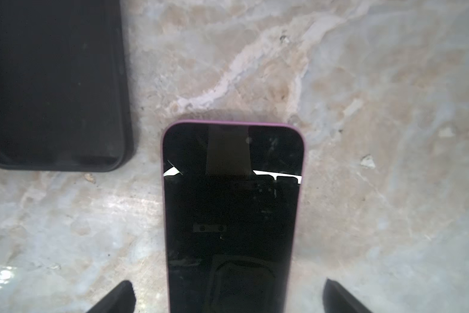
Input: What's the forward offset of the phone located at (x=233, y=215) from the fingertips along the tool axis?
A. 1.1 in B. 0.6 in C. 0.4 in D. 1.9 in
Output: A
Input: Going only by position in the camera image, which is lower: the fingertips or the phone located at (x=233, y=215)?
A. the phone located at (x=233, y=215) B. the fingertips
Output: B
